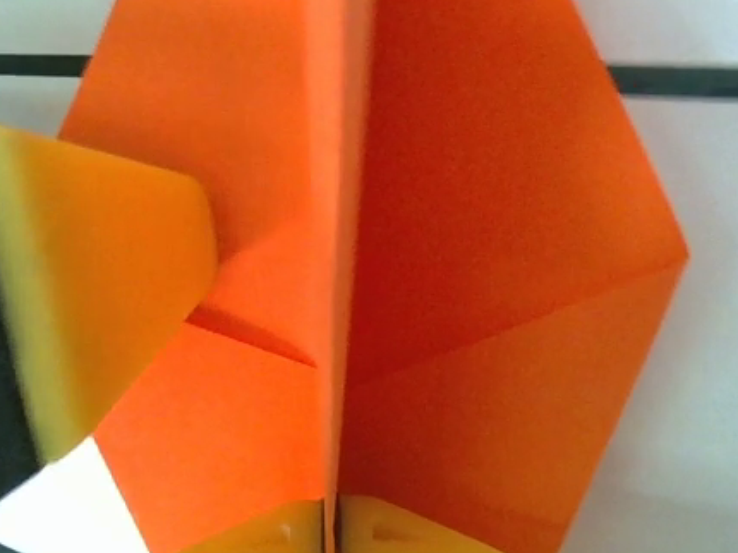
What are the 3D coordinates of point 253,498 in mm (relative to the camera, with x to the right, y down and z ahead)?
(-19, 37, 110)

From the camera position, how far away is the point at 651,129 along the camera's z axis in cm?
8.8

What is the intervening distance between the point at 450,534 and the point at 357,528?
0.011 m

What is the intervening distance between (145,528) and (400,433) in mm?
54

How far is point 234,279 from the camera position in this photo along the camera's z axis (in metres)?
0.107

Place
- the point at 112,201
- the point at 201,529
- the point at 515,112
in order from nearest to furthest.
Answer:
the point at 112,201
the point at 515,112
the point at 201,529

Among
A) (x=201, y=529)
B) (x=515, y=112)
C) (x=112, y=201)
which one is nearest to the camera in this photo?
(x=112, y=201)

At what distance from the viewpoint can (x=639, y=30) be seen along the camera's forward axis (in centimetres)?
8.7

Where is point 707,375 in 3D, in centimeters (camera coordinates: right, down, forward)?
(4.2, 1.2, 8.8)

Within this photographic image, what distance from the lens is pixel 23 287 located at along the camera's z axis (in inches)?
2.39

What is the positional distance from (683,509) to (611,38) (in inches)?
2.40

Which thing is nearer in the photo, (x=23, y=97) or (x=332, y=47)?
(x=332, y=47)

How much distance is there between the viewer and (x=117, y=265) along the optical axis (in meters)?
0.072

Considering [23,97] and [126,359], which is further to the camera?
[23,97]

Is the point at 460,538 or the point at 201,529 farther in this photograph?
the point at 201,529

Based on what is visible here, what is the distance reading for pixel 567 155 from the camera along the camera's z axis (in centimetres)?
9.0

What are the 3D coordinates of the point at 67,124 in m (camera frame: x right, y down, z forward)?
(-0.053, -0.027, 0.115)

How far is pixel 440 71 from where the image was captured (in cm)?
9.4

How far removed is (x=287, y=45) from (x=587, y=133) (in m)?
0.046

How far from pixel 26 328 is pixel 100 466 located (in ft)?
0.240

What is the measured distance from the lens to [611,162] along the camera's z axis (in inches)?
3.50

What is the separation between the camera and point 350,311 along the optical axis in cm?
10.1

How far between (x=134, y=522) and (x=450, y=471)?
0.207 feet
